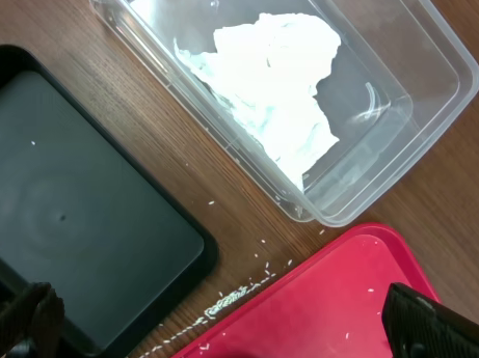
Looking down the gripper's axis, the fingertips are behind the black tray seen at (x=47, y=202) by 21 centimeters.
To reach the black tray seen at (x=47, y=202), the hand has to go left.
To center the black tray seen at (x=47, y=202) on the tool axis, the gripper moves 17 centimeters to the left and 9 centimeters down.
